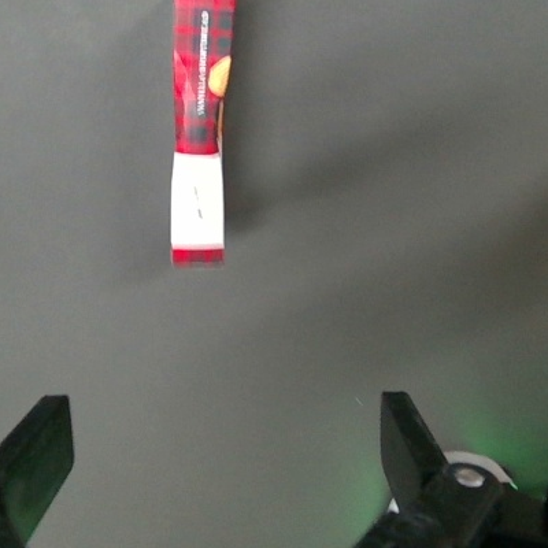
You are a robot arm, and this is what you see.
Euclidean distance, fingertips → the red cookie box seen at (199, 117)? 24 cm
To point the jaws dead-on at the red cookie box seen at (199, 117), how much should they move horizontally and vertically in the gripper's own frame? left by 3 cm / up by 9 cm
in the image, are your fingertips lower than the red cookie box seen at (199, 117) yes
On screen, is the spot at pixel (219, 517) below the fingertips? yes
